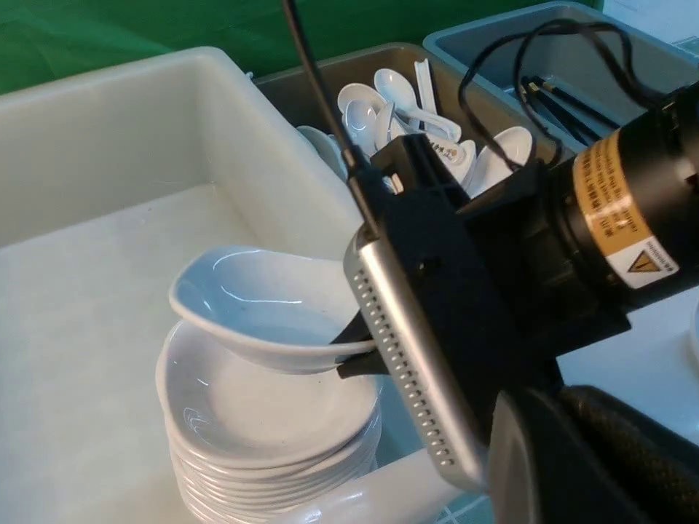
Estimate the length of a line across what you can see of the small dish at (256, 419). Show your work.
Actual span ~ 11.9 cm
Edges: (155, 379), (351, 438)
Apparent span = sqrt((351 - 155)**2 + (438 - 379)**2) = 205 px
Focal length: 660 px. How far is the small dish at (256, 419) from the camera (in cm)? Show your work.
Depth = focal length * actual span / apparent span = 660 * 11.9 / 205 = 38.3 cm
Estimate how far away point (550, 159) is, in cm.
62.8
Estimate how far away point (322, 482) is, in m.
0.373
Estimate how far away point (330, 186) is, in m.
0.501
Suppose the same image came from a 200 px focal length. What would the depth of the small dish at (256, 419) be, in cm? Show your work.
Depth = focal length * actual span / apparent span = 200 * 11.9 / 205 = 11.6 cm
